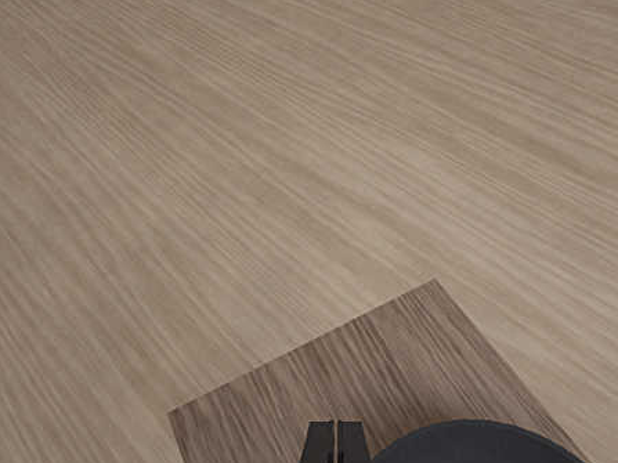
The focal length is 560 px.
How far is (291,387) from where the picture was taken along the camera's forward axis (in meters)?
0.350

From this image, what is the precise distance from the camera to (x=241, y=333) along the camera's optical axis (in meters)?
0.384

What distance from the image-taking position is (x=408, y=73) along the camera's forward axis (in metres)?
0.568

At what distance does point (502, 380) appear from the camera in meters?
0.333

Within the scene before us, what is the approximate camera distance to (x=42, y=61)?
675mm

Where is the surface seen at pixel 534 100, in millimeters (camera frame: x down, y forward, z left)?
(-122, 515, -211)

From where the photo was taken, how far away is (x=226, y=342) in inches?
15.00

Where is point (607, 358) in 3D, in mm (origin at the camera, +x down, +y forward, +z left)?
(80, 334, -187)

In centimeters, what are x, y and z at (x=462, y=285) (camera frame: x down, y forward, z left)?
(3.8, 38.6, -10.9)

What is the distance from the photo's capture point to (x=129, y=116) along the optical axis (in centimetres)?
57.8

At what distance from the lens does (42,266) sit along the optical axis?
0.453m

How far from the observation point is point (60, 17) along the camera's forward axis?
29.43 inches
